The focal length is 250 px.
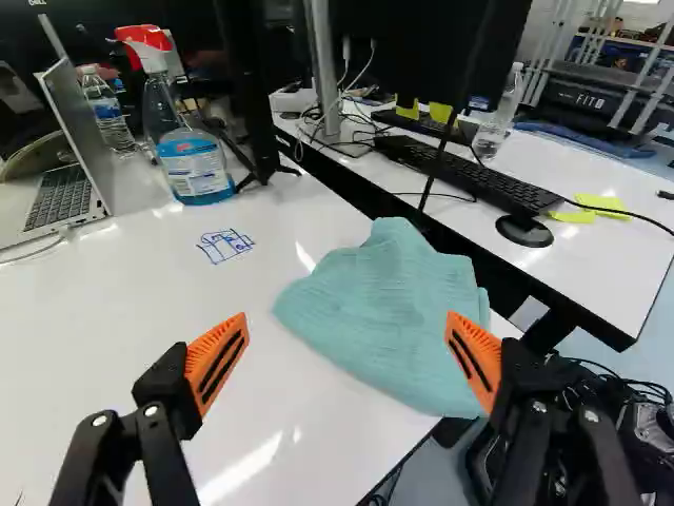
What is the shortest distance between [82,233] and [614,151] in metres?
3.92

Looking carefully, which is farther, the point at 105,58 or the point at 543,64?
the point at 543,64

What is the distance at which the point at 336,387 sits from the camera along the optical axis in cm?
25.0

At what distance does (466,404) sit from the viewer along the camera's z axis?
228 millimetres

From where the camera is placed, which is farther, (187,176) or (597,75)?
(597,75)

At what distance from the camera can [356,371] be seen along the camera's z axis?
25.8 centimetres

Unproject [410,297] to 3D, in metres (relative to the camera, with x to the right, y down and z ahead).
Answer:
(0.070, 0.039, 0.279)

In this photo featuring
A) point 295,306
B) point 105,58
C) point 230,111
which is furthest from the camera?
point 105,58

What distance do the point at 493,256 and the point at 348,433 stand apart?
0.33 meters

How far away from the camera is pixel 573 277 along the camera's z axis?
35.7cm

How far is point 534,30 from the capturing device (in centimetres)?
321.4

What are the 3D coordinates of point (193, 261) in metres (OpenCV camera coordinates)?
(-0.232, -0.001, 0.379)

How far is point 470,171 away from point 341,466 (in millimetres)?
560

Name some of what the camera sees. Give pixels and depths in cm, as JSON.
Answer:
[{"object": "green towel", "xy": [384, 315], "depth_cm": 28.5}]

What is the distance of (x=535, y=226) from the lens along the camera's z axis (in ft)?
1.44

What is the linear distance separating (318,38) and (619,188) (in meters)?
0.77

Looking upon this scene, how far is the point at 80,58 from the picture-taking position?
42.91 inches

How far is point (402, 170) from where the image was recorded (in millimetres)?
599
